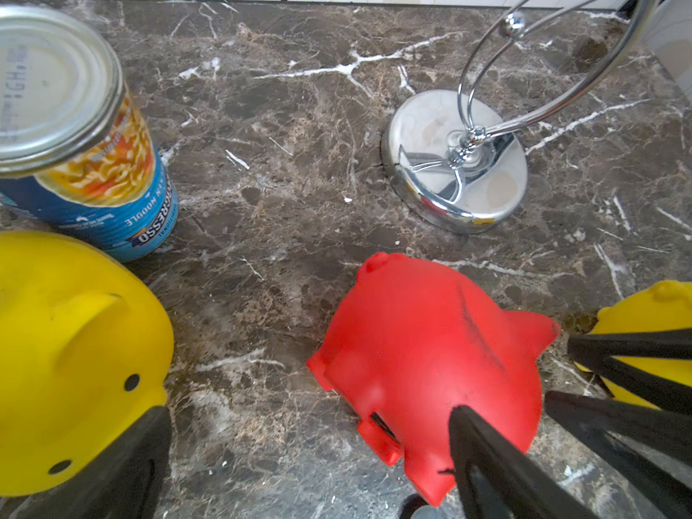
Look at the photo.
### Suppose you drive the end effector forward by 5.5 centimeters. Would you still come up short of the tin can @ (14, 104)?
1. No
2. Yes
2

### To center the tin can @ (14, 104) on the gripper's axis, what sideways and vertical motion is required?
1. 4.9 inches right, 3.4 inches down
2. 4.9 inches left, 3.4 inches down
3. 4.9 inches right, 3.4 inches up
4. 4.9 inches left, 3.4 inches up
4

